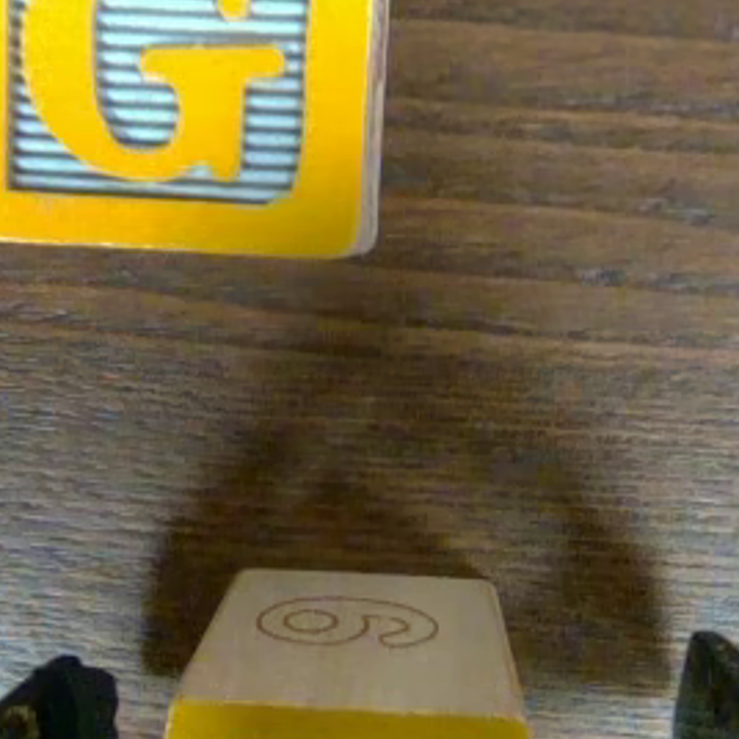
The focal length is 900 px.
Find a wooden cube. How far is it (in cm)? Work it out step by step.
Position in the image: (346, 734)
Edges: (169, 726), (525, 726)
Apparent size = 525 − 169 = 356 px
Real size ≈ 3.0 cm
Distance from the camera = focal length × real size / apparent size = 900 × 3.0 / 356 = 7.6 cm
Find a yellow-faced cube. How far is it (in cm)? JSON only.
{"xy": [175, 86], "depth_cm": 7.0}
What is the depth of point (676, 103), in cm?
9.6
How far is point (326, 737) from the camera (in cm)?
7.4
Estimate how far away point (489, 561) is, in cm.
10.4
